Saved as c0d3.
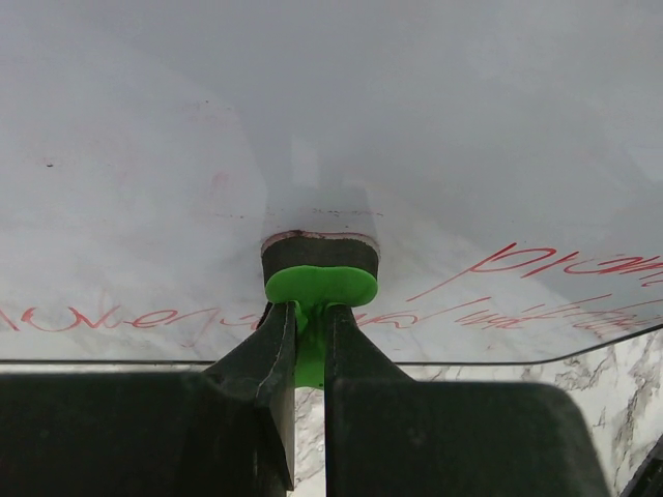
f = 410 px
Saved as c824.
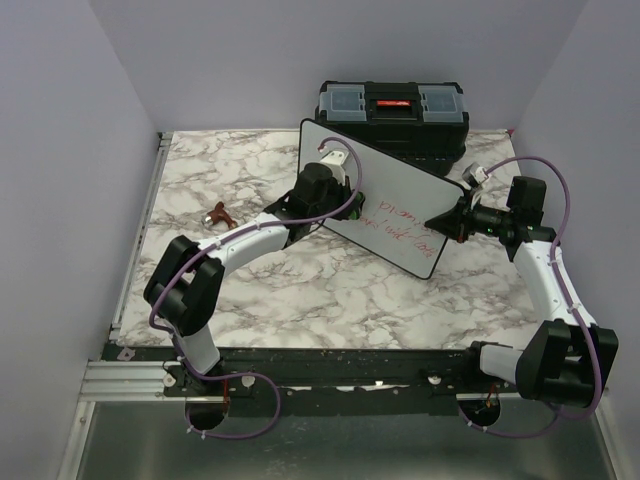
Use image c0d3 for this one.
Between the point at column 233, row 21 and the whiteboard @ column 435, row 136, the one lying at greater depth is the whiteboard @ column 435, row 136.
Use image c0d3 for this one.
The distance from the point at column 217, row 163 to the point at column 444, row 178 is 6.0 centimetres.
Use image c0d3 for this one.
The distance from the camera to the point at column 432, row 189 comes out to 11.5 centimetres.
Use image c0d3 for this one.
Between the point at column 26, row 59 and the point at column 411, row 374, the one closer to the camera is the point at column 26, row 59.
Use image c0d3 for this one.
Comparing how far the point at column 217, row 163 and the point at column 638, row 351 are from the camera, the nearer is the point at column 217, row 163.
